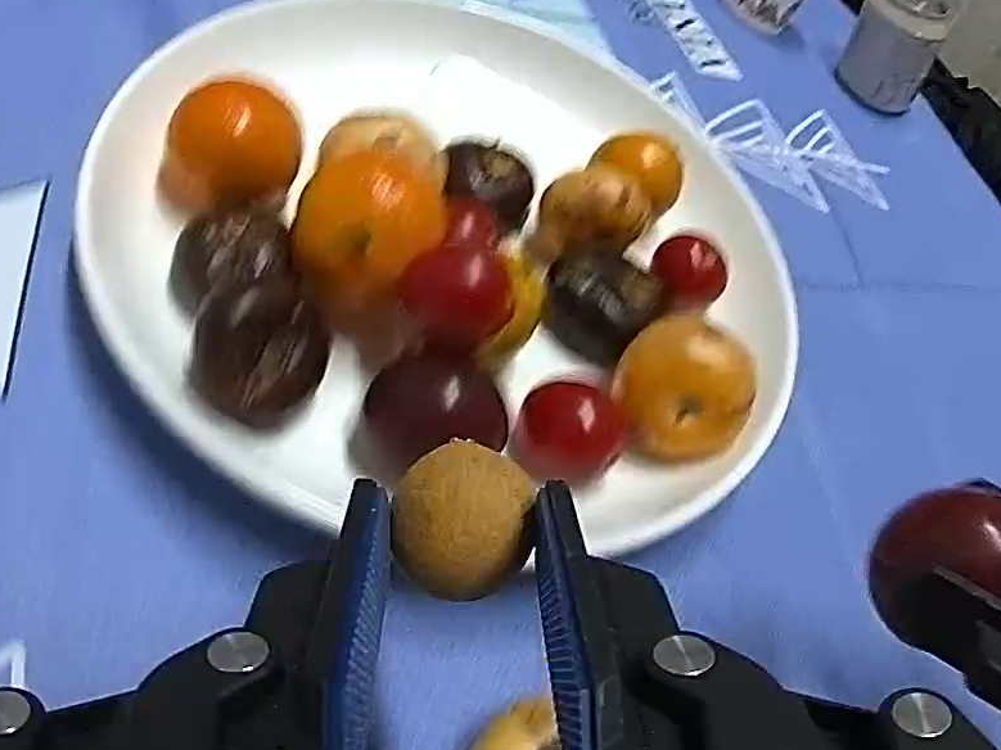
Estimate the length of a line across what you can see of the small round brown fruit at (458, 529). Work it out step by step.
Actual size ≈ 2.7 cm
Edges: (450, 600), (470, 442)
Apparent size = sqrt((470 - 450)^2 + (600 - 442)^2) = 159 px
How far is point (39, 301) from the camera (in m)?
0.234
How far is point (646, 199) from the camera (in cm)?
28.6
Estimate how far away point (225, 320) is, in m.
0.201
